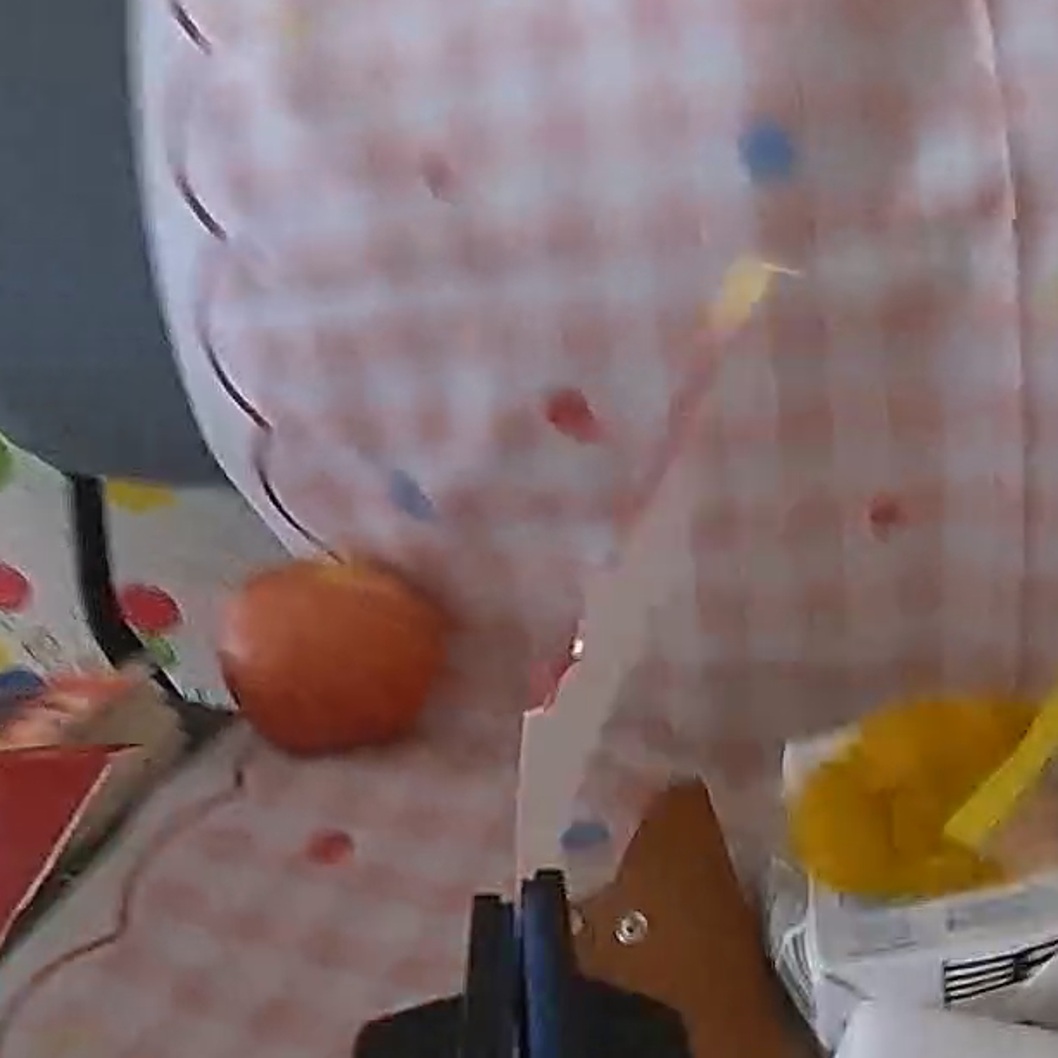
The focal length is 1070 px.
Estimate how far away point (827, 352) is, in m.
0.26
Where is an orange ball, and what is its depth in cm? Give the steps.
Location: (333, 649)
Endpoints: (220, 657), (442, 657)
Size in pixels = 442 - 220 = 222 px
Physical size ≈ 8.1 cm
Depth = focal length · physical size / size in pixels = 1070 · 8.1 / 222 = 39.0 cm
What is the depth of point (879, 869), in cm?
25.1
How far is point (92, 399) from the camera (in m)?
0.40
